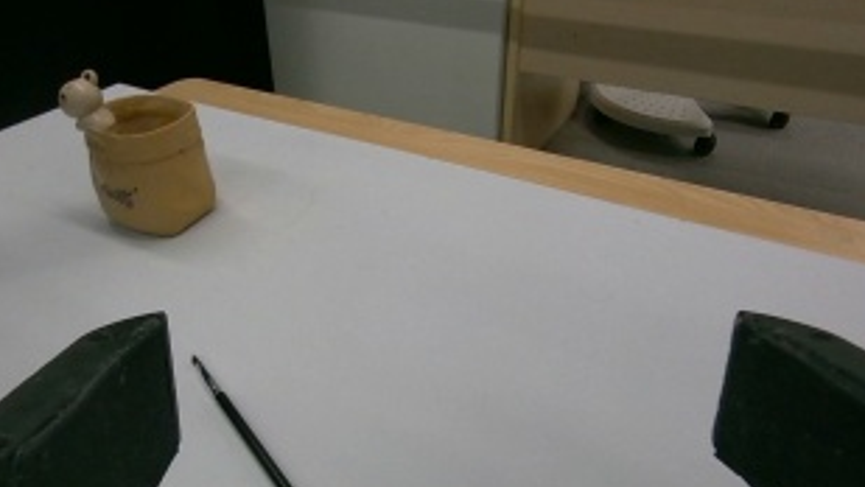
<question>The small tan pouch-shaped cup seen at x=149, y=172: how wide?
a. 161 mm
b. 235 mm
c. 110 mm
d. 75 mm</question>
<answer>d</answer>
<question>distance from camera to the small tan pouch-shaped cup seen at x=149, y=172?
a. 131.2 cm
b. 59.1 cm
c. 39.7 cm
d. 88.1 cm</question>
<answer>c</answer>
